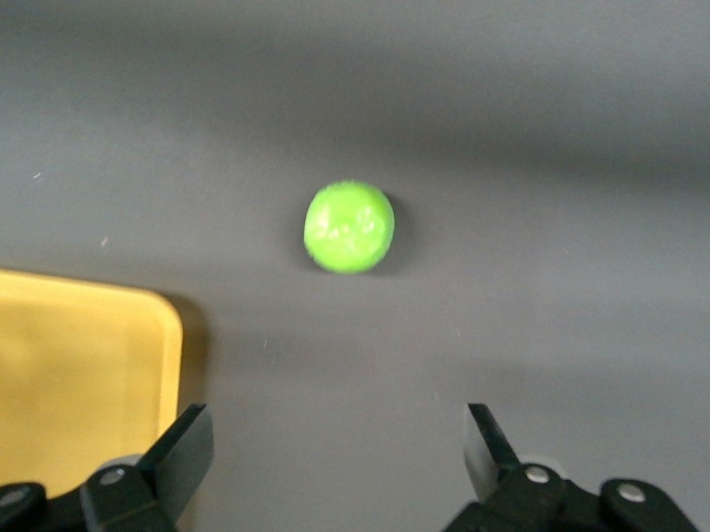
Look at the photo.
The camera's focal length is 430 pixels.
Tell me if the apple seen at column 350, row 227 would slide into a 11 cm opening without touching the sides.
Yes
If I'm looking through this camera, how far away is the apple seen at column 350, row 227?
Roughly 30.8 cm
